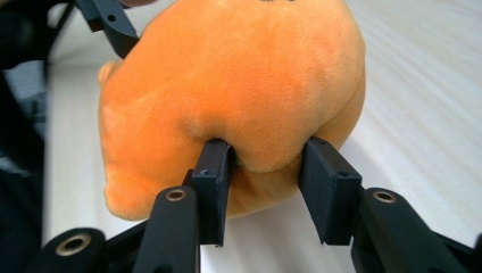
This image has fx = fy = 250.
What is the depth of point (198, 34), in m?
0.123
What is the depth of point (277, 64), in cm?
9.1
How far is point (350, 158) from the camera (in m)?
0.204
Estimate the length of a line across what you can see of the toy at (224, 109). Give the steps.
Physical size ~ 13.1 cm
Edges: (99, 109), (360, 109)
Size in the image = 360 - 99 = 261 px
